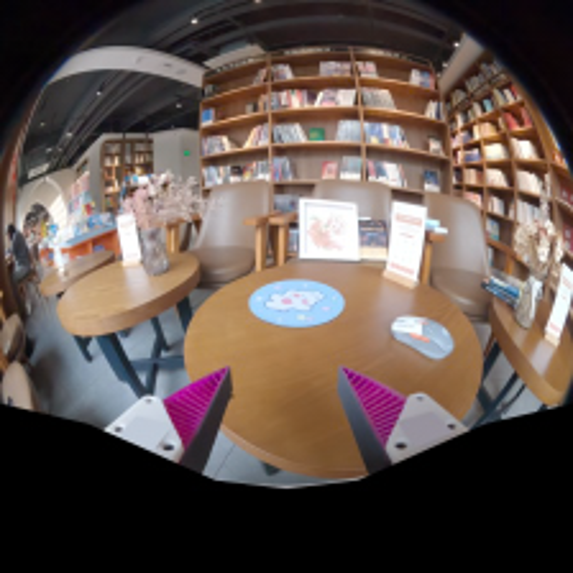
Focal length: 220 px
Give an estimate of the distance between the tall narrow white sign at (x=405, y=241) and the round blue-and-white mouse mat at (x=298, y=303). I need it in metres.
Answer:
Approximately 0.34 meters.
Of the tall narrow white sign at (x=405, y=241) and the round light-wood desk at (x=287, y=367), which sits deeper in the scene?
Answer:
The tall narrow white sign.
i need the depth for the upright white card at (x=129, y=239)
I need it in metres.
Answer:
Approximately 0.72 meters.
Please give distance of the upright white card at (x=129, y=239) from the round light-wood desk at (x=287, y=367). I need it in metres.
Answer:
Approximately 0.81 meters.
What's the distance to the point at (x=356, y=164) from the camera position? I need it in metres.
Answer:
Approximately 1.72 meters.
